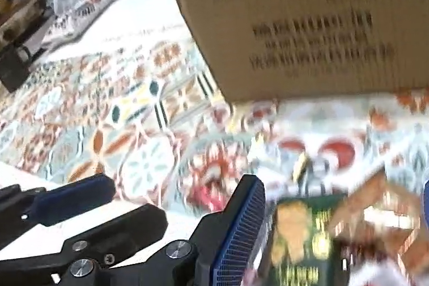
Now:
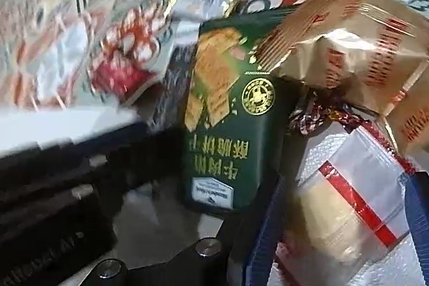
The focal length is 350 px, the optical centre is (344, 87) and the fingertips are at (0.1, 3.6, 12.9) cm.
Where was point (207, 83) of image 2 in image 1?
[287, 236]
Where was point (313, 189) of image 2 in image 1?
out of view
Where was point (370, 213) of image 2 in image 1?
out of view
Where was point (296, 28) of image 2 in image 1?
[345, 207]
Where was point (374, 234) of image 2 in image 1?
out of view
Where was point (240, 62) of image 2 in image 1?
[309, 226]
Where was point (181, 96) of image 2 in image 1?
[267, 240]
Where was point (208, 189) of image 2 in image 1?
out of view
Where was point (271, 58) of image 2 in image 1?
[330, 226]
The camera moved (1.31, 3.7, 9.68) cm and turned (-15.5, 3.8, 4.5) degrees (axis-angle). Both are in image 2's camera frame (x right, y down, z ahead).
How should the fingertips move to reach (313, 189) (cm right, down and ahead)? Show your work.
Same point in image 1: out of view, so can't triangulate
Depth ~ 12.5 cm
Right of the camera ~ -1.1 cm
Down from the camera ~ 3.8 cm
Offset = (right, down, depth) - fingertips = (-1.1, 3.8, 12.5) - (0.1, 3.6, 12.9) = (-1.2, 0.2, -0.4) cm
Between the fingers? yes
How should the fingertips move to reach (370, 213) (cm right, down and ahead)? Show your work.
Same point in image 1: out of view, so can't triangulate
Depth ~ 12.0 cm
Right of the camera ~ 1.0 cm
Down from the camera ~ 4.5 cm
Offset = (right, down, depth) - fingertips = (1.0, 4.5, 12.0) - (0.1, 3.6, 12.9) = (0.9, 0.9, -0.9) cm
Between the fingers? yes
